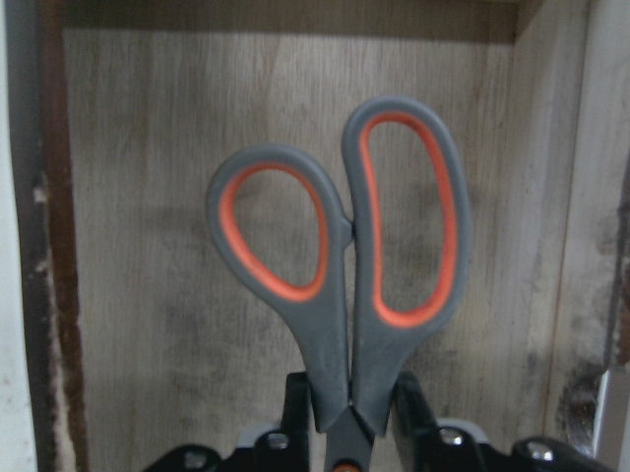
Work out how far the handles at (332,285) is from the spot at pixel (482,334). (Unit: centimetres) about 10.1 cm
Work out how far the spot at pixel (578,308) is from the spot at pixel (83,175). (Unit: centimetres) about 20.0 cm
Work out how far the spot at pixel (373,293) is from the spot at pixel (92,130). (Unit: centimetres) about 14.2 cm
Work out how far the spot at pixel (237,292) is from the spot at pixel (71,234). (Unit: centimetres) about 8.8 cm
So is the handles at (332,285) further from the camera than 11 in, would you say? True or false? false
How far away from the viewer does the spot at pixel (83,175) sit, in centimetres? about 19.8 cm
